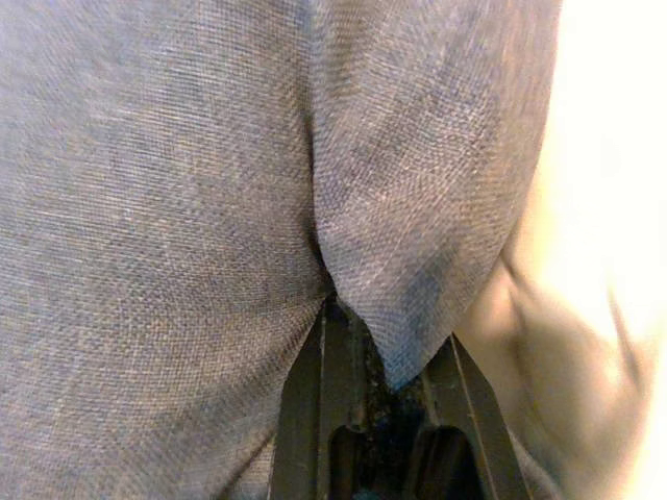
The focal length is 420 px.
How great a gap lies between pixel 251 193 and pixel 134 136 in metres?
0.022

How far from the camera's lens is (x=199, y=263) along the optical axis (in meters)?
0.074

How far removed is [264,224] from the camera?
0.076 meters

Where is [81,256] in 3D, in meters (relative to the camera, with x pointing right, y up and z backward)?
(-0.043, -0.003, -0.072)

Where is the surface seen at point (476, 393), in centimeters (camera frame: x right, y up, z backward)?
(2.3, -2.5, -6.8)

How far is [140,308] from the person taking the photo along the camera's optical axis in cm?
7.3

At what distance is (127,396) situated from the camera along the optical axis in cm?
7.2

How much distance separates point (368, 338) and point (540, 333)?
5.3 centimetres

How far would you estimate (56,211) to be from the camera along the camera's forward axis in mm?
73

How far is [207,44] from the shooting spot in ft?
0.232

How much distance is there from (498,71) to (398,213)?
27mm

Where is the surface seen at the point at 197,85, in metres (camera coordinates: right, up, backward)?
(-0.023, 0.026, -0.071)

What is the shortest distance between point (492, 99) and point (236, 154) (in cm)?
4.3

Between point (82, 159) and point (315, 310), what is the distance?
52 mm

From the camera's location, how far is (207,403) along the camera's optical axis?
77 millimetres

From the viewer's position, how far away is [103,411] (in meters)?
0.072

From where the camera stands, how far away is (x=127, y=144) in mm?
73

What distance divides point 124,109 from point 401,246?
0.176ft
